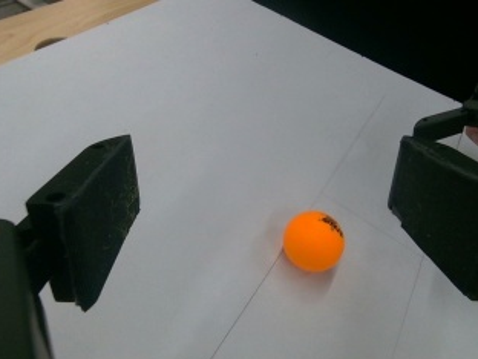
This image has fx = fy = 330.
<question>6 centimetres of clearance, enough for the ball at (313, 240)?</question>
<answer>Yes</answer>
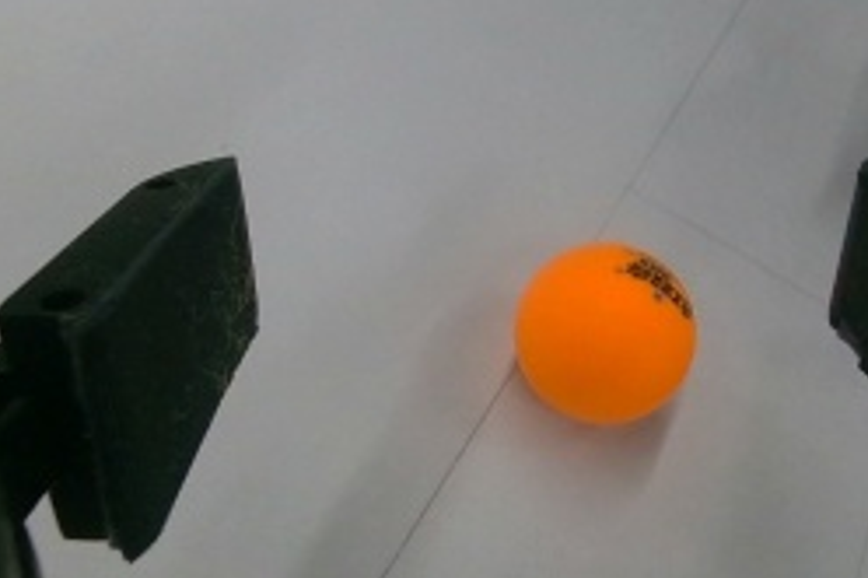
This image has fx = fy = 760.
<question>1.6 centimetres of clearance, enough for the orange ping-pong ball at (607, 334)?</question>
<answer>No</answer>
